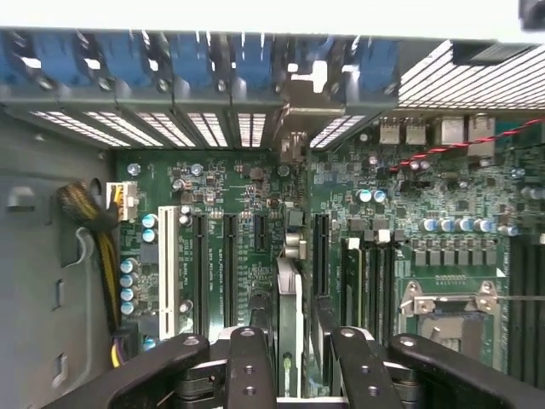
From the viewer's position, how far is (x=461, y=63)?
4.24 inches

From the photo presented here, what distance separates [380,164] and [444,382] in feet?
0.554

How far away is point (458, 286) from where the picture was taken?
23.9 cm

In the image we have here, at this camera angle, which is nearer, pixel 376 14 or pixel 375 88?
pixel 376 14

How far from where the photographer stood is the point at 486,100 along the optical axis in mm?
183

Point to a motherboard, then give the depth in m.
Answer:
(409, 204), 0.236 m

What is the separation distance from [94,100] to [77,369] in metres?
0.152

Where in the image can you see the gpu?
(289, 315)

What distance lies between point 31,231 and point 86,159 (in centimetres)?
6.0

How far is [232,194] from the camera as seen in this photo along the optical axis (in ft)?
0.749

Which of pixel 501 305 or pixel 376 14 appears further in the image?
pixel 501 305

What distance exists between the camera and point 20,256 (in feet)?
0.459

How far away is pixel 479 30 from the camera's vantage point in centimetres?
8.3

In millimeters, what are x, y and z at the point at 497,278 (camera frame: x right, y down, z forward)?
(164, 51, 241)

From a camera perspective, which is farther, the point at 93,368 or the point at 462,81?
the point at 93,368

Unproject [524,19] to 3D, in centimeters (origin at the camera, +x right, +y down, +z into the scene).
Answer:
(6.4, -4.8, 8.4)

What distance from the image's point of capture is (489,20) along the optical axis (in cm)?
8.3

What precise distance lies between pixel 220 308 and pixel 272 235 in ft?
0.199

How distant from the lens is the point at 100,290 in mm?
211
